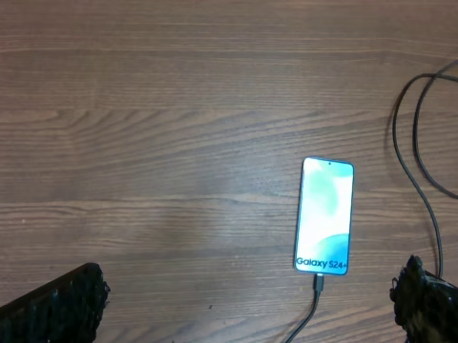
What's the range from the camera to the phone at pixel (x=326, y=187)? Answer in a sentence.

The phone at pixel (x=326, y=187) sits 44 centimeters from the camera.

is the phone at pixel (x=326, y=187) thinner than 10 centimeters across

yes

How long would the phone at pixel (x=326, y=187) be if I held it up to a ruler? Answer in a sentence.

The length of the phone at pixel (x=326, y=187) is about 16 centimeters.

